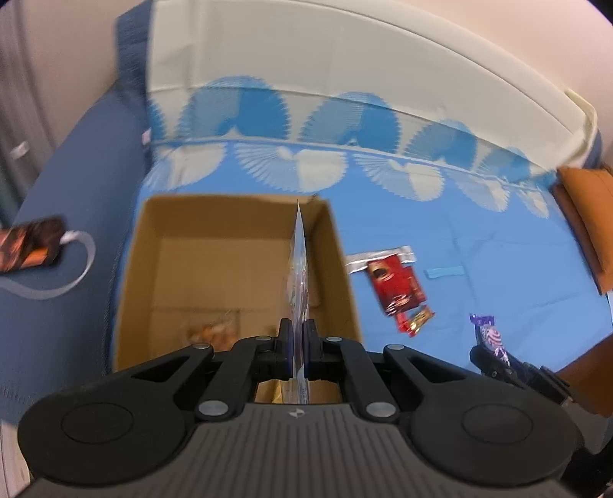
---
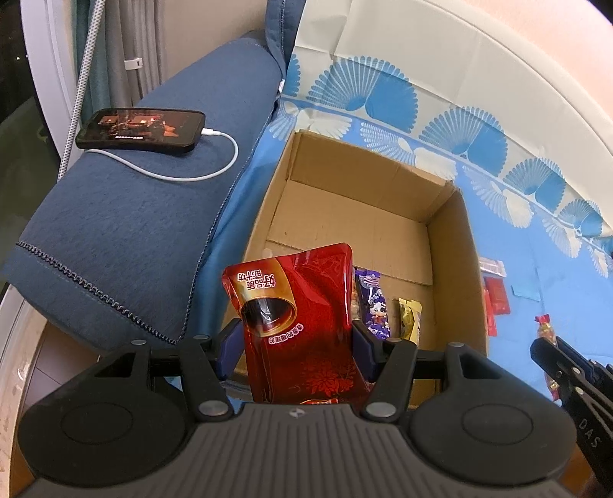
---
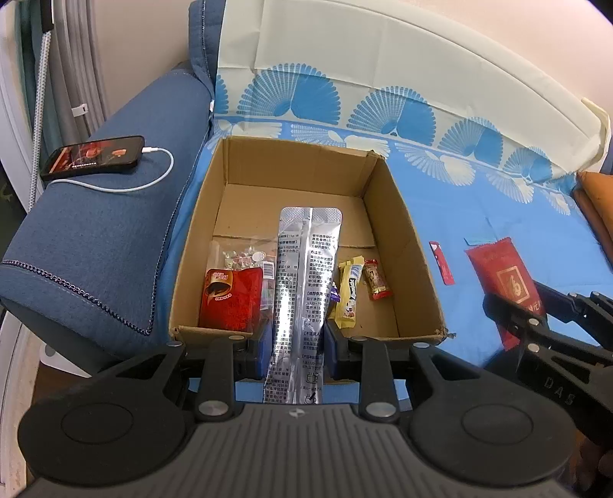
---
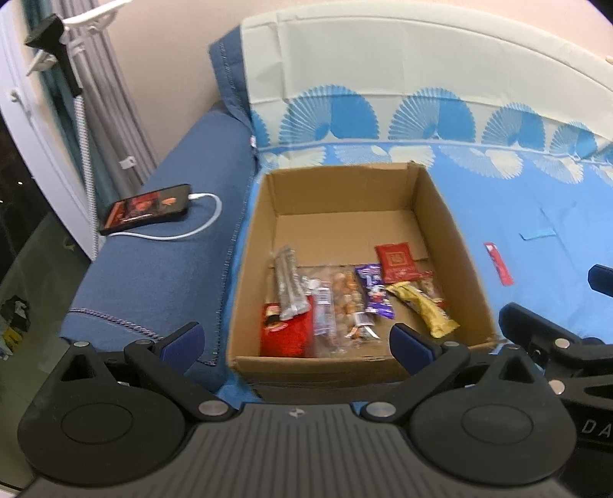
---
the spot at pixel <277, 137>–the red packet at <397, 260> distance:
47.6 centimetres
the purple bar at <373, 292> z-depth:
37.2 centimetres
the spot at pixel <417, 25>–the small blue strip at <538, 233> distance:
57.6 centimetres
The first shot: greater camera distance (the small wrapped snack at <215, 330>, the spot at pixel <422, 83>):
the spot at pixel <422, 83>
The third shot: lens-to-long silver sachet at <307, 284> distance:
15.7 centimetres
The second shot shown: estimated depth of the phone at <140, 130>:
27.0 centimetres
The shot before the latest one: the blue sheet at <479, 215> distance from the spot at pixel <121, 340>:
76.2 centimetres
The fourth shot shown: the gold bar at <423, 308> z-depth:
34.2 centimetres
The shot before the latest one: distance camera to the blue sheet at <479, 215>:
61.0 centimetres
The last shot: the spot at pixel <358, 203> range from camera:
51.5 centimetres
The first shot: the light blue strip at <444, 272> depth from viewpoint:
54.6 centimetres
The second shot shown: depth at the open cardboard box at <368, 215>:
45.9 centimetres
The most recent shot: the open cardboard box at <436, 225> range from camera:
40.2 centimetres
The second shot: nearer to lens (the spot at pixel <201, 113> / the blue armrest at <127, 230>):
the blue armrest at <127, 230>
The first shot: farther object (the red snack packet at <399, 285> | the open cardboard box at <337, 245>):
the red snack packet
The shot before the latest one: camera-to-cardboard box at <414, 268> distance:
34.4 centimetres
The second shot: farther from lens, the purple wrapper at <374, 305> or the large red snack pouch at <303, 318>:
the purple wrapper
